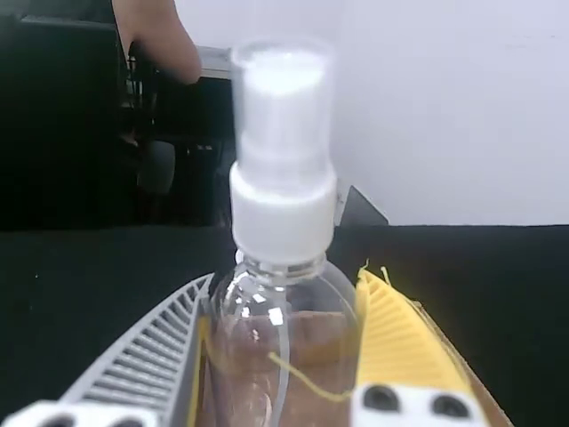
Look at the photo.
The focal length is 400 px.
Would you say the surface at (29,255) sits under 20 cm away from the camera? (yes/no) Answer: No.
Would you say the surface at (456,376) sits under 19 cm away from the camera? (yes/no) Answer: Yes.
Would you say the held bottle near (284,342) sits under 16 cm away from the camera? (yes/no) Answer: Yes.
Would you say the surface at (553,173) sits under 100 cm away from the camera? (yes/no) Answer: Yes.
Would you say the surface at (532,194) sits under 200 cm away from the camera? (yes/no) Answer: Yes.
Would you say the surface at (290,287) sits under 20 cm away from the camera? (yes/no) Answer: Yes.
